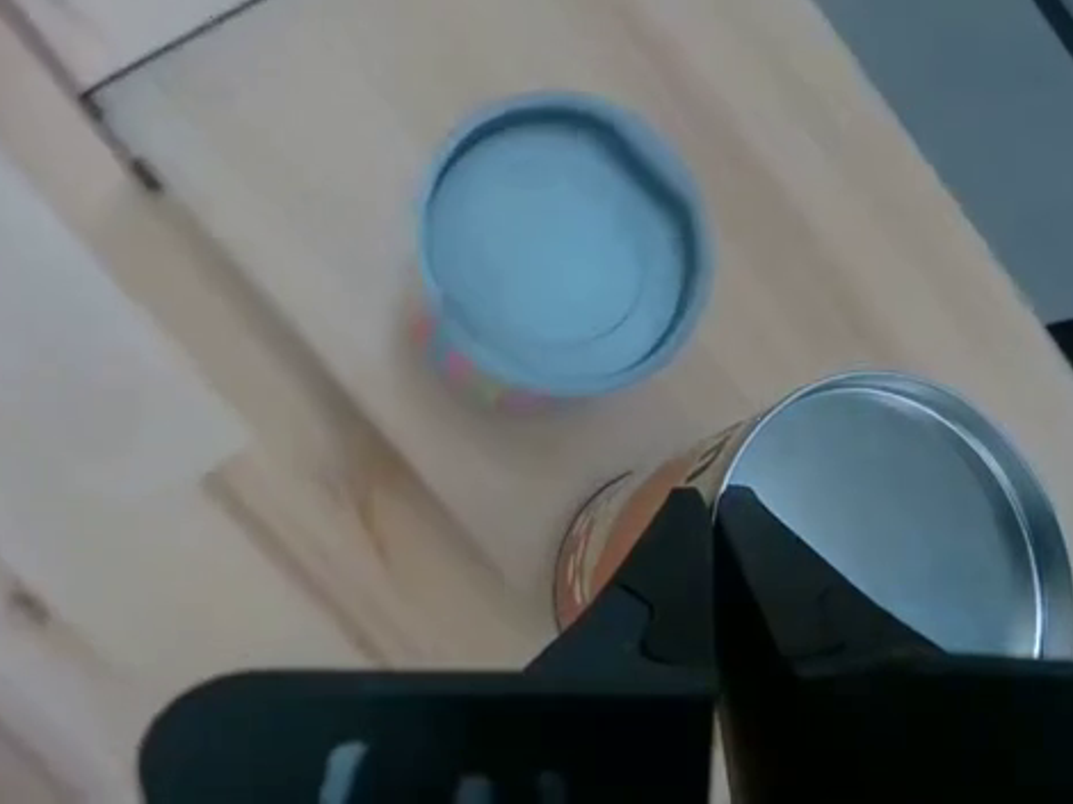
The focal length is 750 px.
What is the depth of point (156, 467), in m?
0.214
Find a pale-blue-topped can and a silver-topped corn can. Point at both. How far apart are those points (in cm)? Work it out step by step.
Pale-blue-topped can: pixel (558, 243), depth ≈ 15.4 cm
Silver-topped corn can: pixel (902, 508), depth ≈ 12.4 cm
Difference across the image ≈ 7.8 cm
Depth difference = 15.4 - 12.4 = 3.0 cm
Distance = √(difference across the image² + depth difference²) = √(7.8² + 3.0²) = 8.4 cm
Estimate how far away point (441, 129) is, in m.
0.209
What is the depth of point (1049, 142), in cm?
139.4
